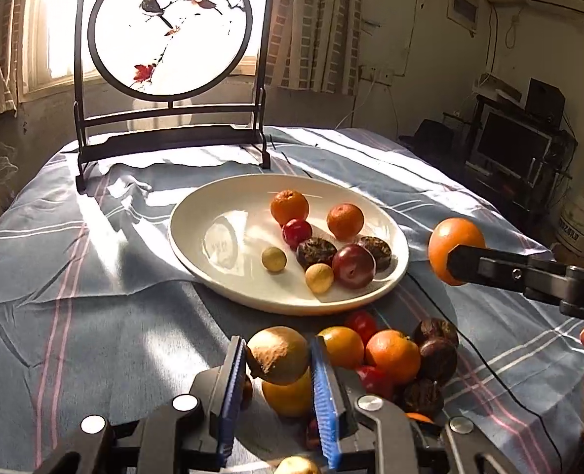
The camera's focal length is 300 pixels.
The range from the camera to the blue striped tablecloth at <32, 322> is 18.9 cm.
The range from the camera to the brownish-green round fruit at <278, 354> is 10.7 cm.
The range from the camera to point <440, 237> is 15.4 cm.
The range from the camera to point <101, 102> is 94.4 cm.
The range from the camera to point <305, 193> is 42.2 cm.
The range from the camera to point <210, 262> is 28.6 cm.
